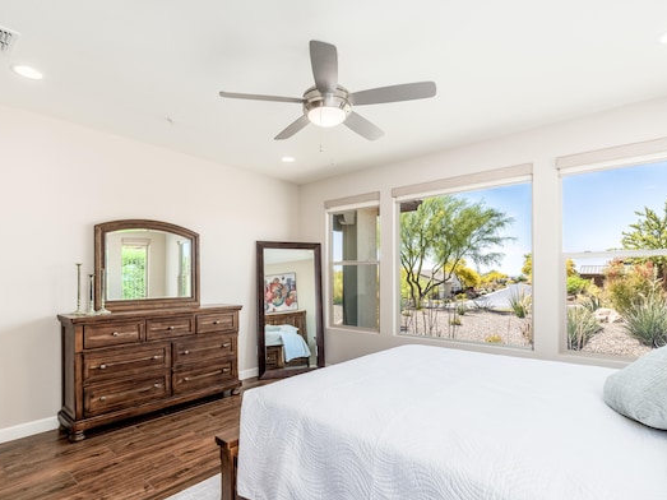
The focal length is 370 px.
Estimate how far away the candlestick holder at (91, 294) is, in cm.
321.1
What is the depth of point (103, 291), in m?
3.296
